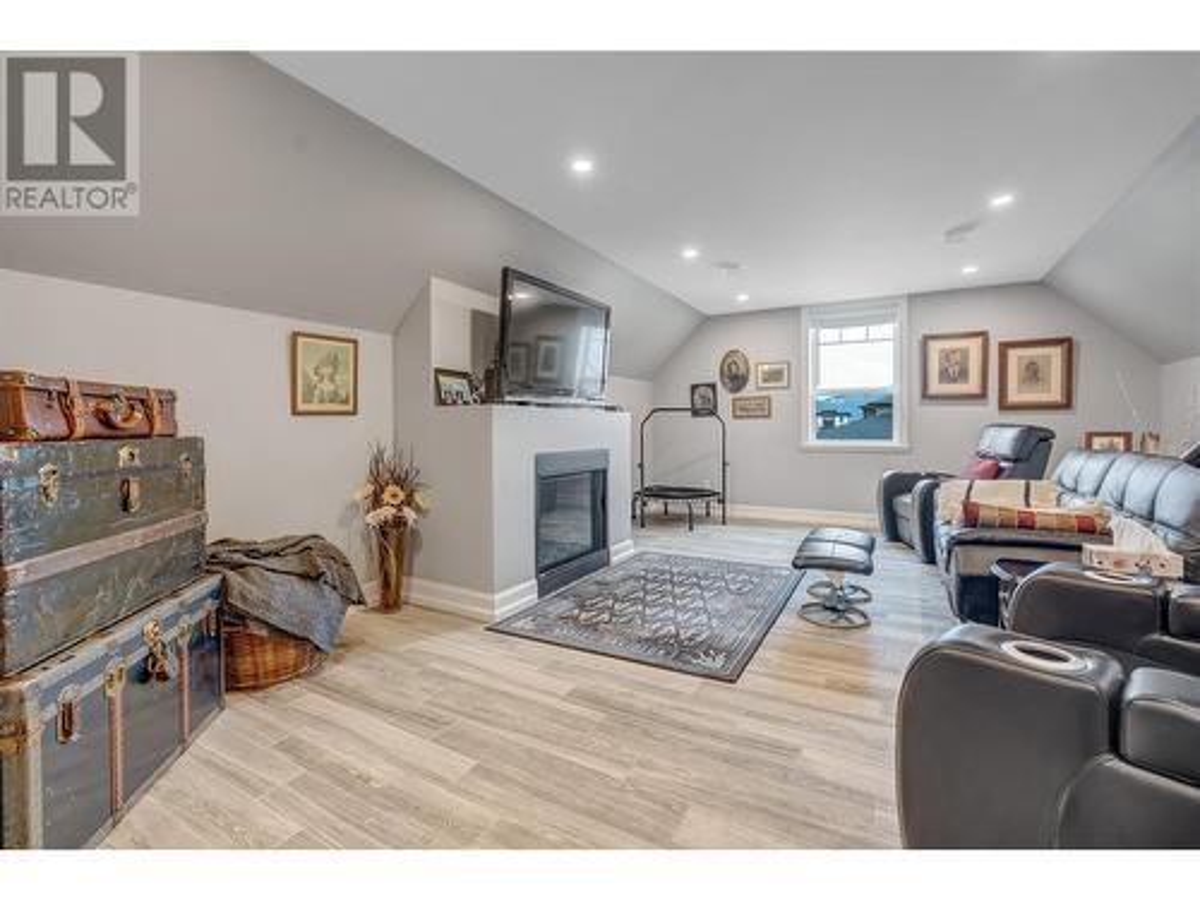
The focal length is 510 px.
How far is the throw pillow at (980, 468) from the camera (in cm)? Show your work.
Edge pixels: (962, 470), (1001, 469)
Real size ≈ 29.9 cm
Apparent size = √((1001 − 962)² + (470 − 469)²) = 39 px
Depth = focal length × real size / apparent size = 510 × 29.9 / 39 = 391.0 cm
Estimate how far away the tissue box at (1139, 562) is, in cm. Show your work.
Edge pixels: (1081, 558), (1184, 567)
Real size ≈ 30.7 cm
Apparent size = √((1184 − 1081)² + (567 − 558)²) = 103 px
Depth = focal length × real size / apparent size = 510 × 30.7 / 103 = 152.0 cm
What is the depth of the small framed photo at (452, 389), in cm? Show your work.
Edge pixels: (433, 386), (474, 386)
Real size ≈ 26.6 cm
Apparent size = 474 − 433 = 41 px
Depth = focal length × real size / apparent size = 510 × 26.6 / 41 = 330.9 cm
